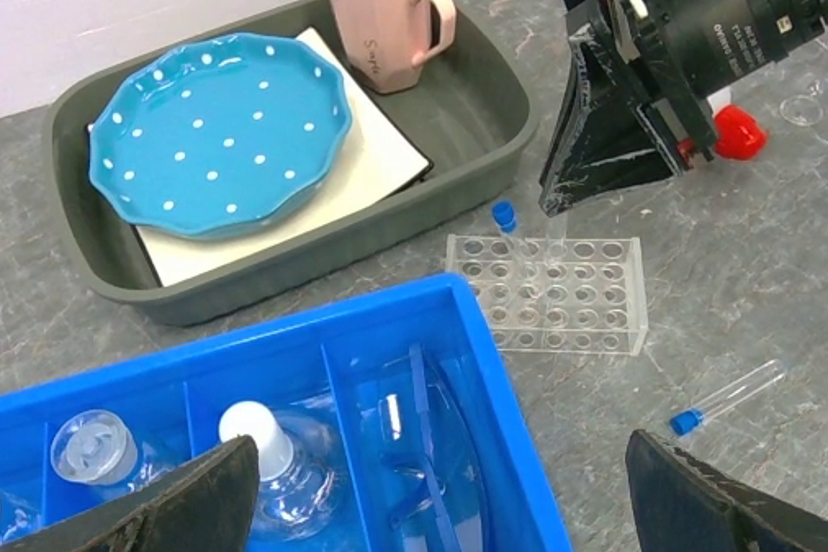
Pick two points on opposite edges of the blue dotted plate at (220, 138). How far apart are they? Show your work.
Real size ≈ 19.4 cm
Edges: (90, 169), (347, 107)
Size in pixels = √((347 - 90)² + (169 - 107)²) = 264 px
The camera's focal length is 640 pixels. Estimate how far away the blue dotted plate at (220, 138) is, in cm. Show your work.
Depth = focal length × real size / size in pixels = 640 × 19.4 / 264 = 47.0 cm
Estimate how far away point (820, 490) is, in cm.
38.2
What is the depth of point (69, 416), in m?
0.36
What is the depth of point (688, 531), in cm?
11.2
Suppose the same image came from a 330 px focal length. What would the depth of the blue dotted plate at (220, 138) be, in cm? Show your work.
Depth = focal length × real size / size in pixels = 330 × 19.4 / 264 = 24.2 cm
